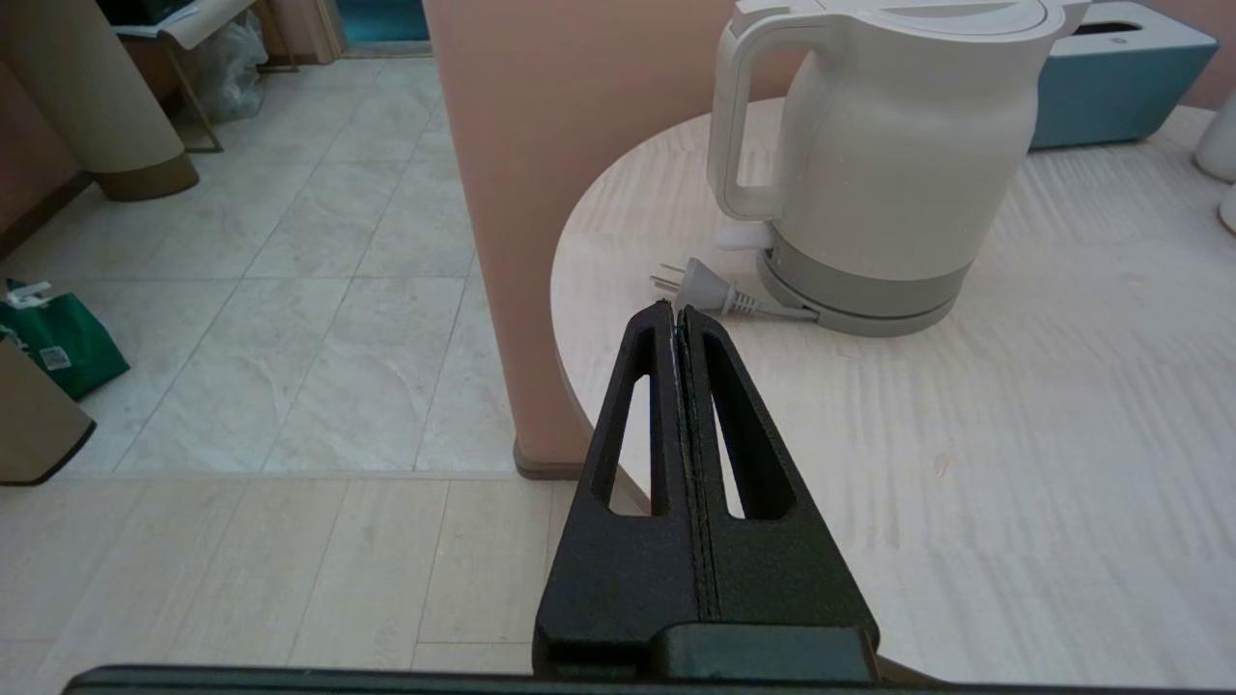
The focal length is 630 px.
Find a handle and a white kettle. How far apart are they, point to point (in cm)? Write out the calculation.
Handle: at (774, 32), depth ≈ 32.5 cm
White kettle: at (912, 102), depth ≈ 32.4 cm
Difference across the image ≈ 8.0 cm
Depth difference = 32.5 − 32.4 = 0.1 cm
Total distance = √(difference across the image² + depth difference²) = √(8.0² + 0.1²) = 8.0 cm
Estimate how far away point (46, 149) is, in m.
1.814
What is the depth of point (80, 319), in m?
1.349
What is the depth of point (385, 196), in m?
1.894
